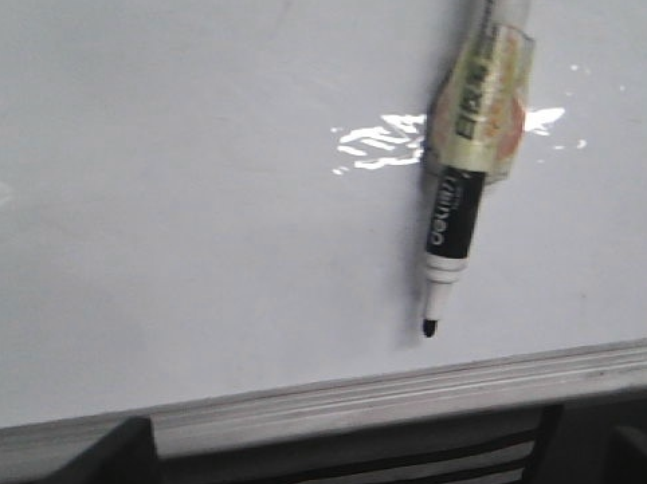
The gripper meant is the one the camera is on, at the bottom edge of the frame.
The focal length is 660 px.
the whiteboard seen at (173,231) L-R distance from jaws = 0.066 metres left
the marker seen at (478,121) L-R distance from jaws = 0.029 metres right
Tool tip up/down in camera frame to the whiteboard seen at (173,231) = up
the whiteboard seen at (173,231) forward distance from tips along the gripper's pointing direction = 0.108 metres
